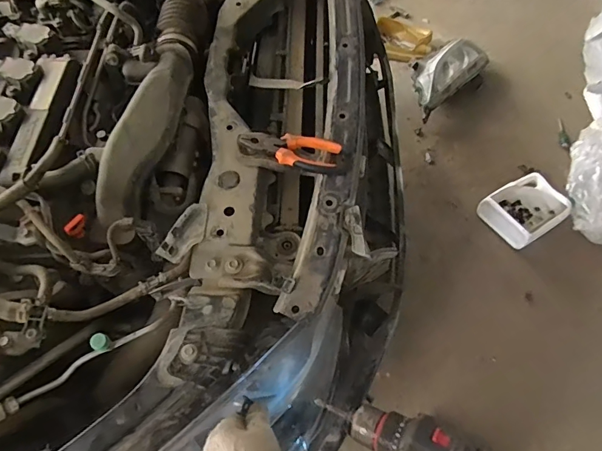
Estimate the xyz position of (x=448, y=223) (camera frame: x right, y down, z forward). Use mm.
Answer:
(549, -6, 1597)

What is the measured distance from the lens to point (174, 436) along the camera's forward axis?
0.456 metres

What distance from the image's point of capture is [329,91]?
0.710 metres

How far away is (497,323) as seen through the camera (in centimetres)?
138.8

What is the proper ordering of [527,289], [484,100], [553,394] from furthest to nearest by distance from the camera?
[484,100] → [527,289] → [553,394]

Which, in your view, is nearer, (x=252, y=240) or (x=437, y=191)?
(x=252, y=240)

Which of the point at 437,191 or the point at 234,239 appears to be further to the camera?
the point at 437,191

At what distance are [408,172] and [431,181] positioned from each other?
9.6cm

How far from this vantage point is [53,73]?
64.9 cm

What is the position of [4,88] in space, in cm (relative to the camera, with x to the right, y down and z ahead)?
(-45.9, -21.3, 64.1)

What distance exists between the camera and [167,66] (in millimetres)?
677

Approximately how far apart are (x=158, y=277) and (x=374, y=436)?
31.9 cm

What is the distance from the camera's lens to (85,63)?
26.83 inches

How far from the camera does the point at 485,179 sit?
170.1 centimetres

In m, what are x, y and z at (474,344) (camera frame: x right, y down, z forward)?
(0.545, 0.375, 1.344)

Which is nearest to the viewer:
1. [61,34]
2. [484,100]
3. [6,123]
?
[6,123]

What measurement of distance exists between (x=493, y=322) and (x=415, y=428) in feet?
3.643

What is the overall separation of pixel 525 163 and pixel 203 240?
1.598 meters

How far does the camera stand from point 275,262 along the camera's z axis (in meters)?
0.570

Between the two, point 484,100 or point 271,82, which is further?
point 484,100

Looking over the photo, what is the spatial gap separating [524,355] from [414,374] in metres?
0.354

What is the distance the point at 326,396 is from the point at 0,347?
1.382 ft

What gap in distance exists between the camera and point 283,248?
589 mm
